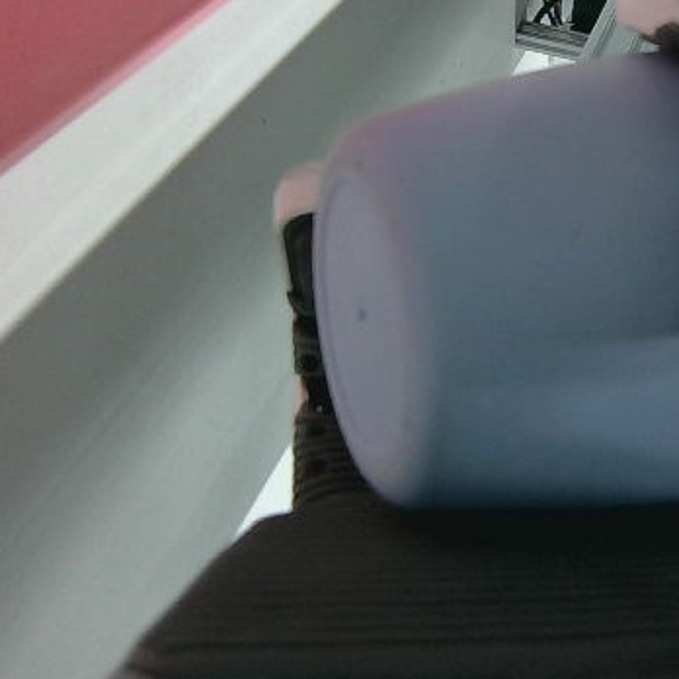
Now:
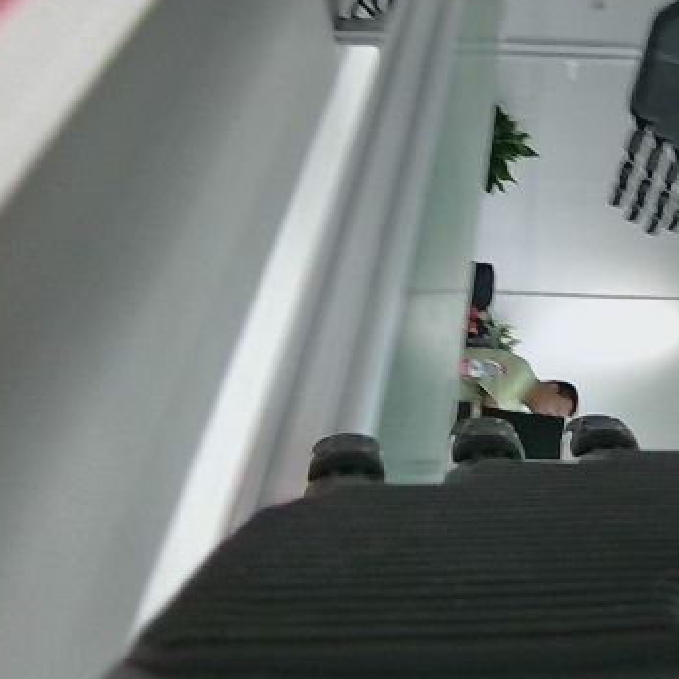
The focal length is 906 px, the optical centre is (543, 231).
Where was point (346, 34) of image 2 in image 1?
[526, 38]
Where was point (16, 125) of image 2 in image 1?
[235, 59]
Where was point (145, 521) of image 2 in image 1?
[250, 454]
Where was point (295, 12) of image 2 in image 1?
[487, 7]
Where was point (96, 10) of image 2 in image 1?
out of view
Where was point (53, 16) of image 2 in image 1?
out of view
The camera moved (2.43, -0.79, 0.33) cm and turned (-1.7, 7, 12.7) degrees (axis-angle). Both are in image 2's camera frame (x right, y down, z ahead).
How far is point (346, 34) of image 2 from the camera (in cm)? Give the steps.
Match in image 1: (526, 38)
Lens distortion: small
Corrected for the turn = (526, 38) rotated by (1.7, -7, -12.7) degrees = (369, 28)
Disparity in x = 369 - 346 = 23 px
Pixels from centre = 369 - 543 = -174 px
Depth = (focal length * move right - pixels from centre * move ahead) / disparity = (906 * 2.43 - (-174) * 0.33) / 23 = (2201.58 - (-57.42)) / 23 = 2259 / 23 = 98.2 cm
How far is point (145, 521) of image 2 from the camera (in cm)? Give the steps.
Match in image 1: (250, 454)
Lens distortion: small
Corrected for the turn = (250, 454) rotated by (1.7, -7, -12.7) degrees = (183, 509)
Disparity in x = 183 - 145 = 38 px
Pixels from centre = 183 - 543 = -360 px
Depth = (focal length * move right - pixels from centre * move ahead) / disparity = (906 * 2.43 - (-360) * 0.33) / 38 = (2201.58 - (-118.8)) / 38 = 2320.38 / 38 = 61.1 cm
